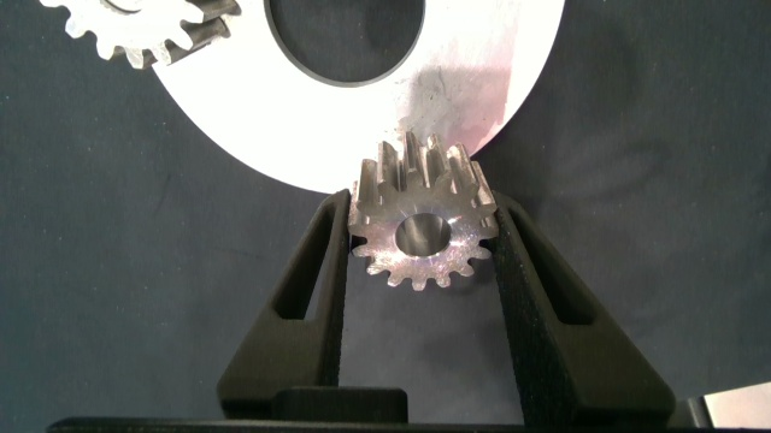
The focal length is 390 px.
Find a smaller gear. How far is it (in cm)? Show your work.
Position in the image: (425, 231)
Edges: (413, 288), (436, 138)
Apparent size = √((436 − 413)² + (288 − 138)²) = 152 px
Physical size ≈ 4.6 cm
Depth = focal length × physical size ÷ apparent size = 390 × 4.6 ÷ 152 = 11.8 cm
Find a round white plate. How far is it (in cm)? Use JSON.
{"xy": [362, 108], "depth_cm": 14.4}
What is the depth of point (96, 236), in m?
0.180
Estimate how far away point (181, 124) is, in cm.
15.1
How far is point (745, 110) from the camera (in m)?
0.151
